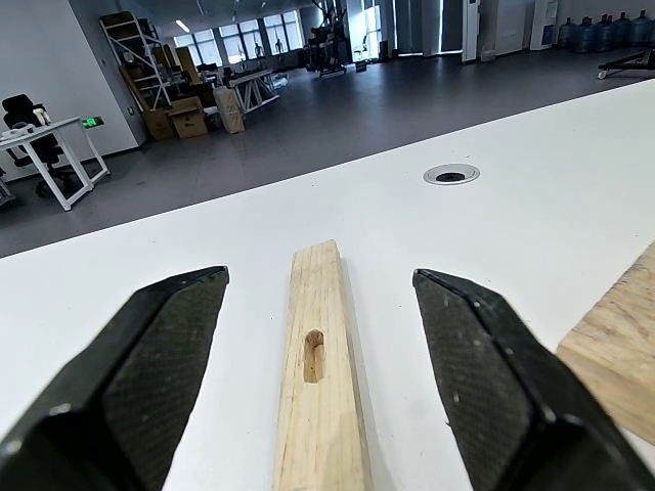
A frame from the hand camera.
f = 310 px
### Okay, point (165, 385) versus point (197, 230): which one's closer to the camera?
point (165, 385)

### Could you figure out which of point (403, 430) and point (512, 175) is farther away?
point (512, 175)

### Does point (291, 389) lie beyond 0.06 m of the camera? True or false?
true

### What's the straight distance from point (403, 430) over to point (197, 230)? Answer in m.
0.300 m

